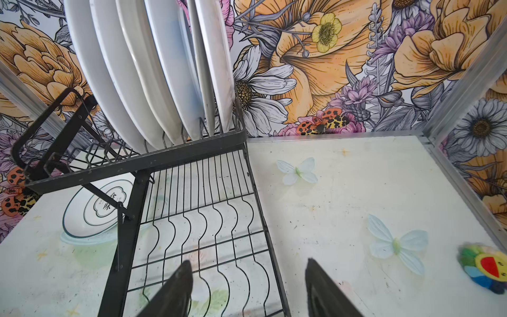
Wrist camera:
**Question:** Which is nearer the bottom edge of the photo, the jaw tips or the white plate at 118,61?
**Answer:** the jaw tips

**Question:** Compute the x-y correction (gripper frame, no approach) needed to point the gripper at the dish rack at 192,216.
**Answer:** left: 12.7 cm; down: 19.5 cm

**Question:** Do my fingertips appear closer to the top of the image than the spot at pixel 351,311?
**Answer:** yes

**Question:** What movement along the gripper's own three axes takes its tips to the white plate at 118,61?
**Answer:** left: 11.0 cm; up: 9.6 cm; forward: 11.6 cm

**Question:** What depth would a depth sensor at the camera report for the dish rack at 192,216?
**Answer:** 41.9 cm

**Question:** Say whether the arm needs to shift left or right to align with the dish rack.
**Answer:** left

